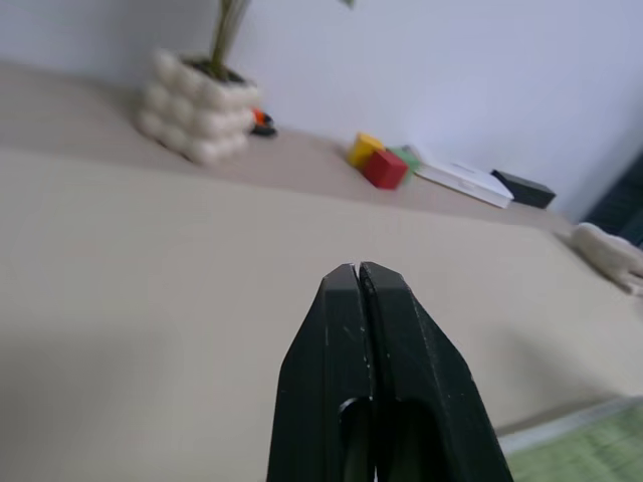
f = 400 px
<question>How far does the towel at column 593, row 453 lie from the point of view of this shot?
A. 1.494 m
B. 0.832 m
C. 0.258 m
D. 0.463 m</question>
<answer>C</answer>
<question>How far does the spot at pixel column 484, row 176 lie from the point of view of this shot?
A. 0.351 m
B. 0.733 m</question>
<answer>B</answer>
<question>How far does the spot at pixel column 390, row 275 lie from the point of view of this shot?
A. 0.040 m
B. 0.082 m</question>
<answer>B</answer>
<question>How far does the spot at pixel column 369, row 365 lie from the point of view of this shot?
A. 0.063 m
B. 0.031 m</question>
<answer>A</answer>
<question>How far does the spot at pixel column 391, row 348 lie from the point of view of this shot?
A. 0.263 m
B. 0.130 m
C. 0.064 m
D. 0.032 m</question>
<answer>C</answer>
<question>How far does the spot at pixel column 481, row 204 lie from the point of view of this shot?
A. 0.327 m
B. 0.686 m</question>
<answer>B</answer>
